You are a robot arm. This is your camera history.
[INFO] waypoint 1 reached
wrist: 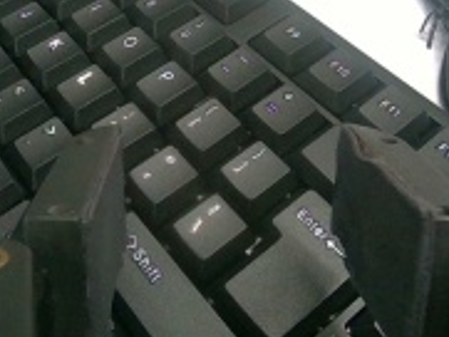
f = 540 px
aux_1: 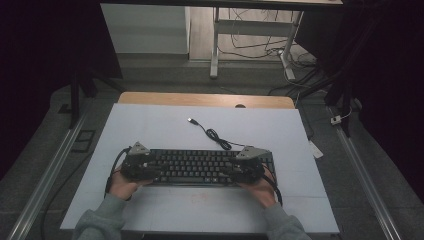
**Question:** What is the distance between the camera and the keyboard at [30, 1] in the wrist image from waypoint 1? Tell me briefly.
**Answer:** Approximately 17.4 cm.

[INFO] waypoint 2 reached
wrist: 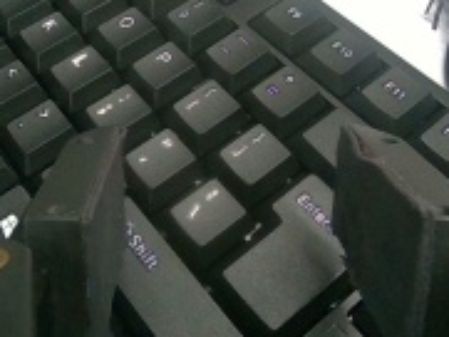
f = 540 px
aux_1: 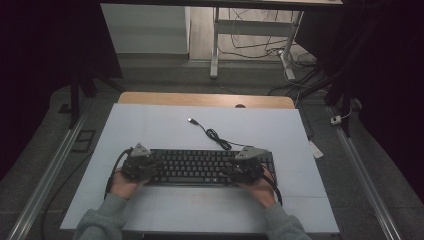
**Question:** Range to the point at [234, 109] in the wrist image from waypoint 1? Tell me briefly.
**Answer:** About 15.2 cm.

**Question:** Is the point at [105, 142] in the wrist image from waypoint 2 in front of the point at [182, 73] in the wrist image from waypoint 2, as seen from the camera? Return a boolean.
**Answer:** True

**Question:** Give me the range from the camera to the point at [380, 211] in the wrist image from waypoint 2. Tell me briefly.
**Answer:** Its depth is about 8.2 cm.

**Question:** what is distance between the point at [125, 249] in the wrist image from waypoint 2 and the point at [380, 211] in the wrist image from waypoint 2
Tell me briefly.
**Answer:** It comes to 6.1 cm.

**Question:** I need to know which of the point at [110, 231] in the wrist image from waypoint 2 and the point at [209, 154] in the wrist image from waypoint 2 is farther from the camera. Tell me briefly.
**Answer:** The point at [209, 154] in the wrist image from waypoint 2, by depth.

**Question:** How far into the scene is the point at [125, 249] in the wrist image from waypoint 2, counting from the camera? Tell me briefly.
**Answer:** Its depth is about 12.2 cm.

